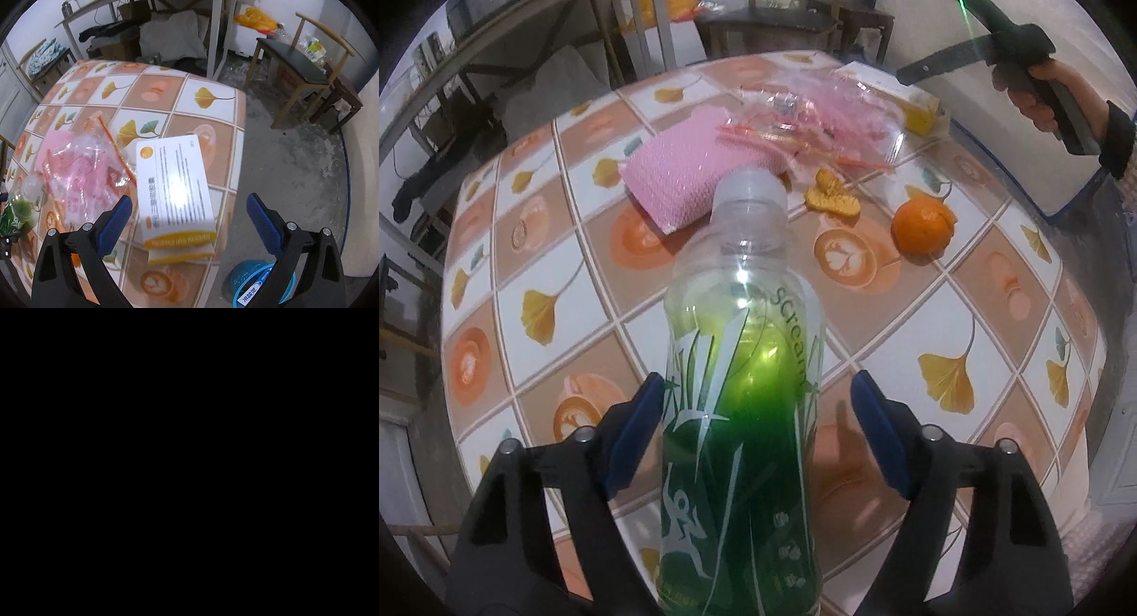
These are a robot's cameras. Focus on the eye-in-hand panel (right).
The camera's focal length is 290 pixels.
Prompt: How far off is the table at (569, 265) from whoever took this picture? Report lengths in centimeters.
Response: 18.0

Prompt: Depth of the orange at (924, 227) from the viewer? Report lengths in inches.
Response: 6.5

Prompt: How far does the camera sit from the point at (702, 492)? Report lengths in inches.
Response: 2.7

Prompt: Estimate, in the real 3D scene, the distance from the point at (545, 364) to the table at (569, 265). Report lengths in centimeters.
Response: 7.4

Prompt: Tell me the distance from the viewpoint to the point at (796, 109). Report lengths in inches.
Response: 7.4

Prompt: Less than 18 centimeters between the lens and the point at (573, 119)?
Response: No.

